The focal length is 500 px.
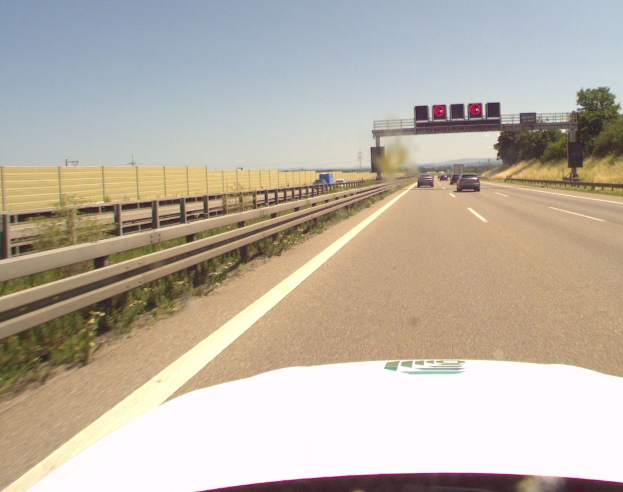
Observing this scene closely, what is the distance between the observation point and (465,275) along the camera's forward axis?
7.14m

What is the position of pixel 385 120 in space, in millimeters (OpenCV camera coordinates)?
(8109, -13341, 52148)

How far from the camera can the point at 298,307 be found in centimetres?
599

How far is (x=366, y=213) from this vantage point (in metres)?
19.6

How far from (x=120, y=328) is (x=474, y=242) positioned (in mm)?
7134

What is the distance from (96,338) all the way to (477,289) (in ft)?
13.7

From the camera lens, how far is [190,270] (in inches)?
321

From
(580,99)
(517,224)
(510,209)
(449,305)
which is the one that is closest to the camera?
(449,305)

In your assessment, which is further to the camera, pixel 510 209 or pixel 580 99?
pixel 580 99

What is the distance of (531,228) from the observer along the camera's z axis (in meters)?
12.4

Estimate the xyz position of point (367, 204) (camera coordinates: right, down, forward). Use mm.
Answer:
(2841, -1961, 23729)

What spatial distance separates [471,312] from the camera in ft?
17.3

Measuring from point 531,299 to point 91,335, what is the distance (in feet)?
14.6

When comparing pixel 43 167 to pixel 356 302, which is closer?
pixel 356 302

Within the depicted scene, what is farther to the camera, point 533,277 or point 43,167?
point 43,167

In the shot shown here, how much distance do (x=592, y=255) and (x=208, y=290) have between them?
6.34 metres

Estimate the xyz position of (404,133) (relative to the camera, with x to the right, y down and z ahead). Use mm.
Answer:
(10034, -11733, 51236)

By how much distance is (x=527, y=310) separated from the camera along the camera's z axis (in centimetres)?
521

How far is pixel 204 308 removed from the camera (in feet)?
20.7

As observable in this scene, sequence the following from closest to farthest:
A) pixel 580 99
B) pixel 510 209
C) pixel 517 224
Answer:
pixel 517 224 → pixel 510 209 → pixel 580 99

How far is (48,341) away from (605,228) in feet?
39.3

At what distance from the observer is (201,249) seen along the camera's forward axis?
7535 millimetres

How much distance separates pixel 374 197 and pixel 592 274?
22476 mm
